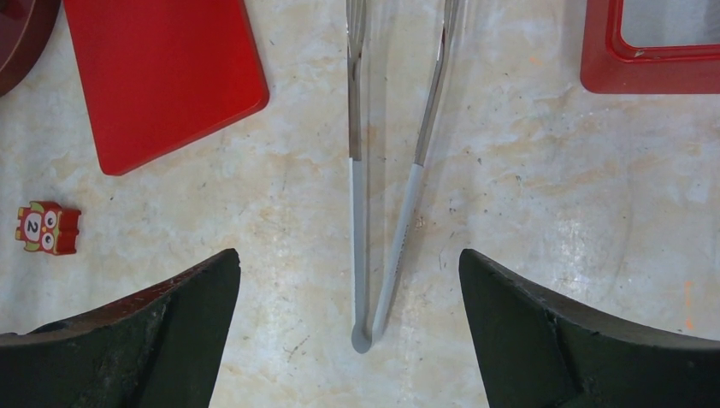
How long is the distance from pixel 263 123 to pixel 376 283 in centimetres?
17.0

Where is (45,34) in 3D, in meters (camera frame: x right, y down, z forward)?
(-0.353, -0.190, 0.411)

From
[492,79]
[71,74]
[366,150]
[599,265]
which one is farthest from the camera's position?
[71,74]

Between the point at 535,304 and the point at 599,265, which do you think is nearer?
the point at 535,304

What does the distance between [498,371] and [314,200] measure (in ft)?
0.74

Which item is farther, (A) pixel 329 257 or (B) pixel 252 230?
(B) pixel 252 230

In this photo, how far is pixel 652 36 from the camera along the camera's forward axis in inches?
9.36

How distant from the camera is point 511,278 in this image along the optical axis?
0.11 m

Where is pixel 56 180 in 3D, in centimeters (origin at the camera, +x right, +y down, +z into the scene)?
(-33.8, -2.7, 40.7)

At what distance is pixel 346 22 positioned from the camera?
12.09 inches

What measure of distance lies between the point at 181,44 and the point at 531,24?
1.011ft

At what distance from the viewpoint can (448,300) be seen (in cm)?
27.6

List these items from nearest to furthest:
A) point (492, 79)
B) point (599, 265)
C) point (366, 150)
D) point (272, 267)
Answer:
1. point (599, 265)
2. point (492, 79)
3. point (366, 150)
4. point (272, 267)

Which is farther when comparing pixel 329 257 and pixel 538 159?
pixel 329 257

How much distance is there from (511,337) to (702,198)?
222mm

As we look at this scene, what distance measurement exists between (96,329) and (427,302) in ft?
0.79

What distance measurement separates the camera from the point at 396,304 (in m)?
0.29

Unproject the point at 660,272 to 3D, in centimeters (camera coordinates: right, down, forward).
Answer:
(19.4, 4.4, 23.6)

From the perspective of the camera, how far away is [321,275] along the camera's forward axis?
308 mm

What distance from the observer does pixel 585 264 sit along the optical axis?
0.818 ft

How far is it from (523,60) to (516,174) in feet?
0.27

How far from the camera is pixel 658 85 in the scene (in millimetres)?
226

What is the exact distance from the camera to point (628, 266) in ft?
0.79
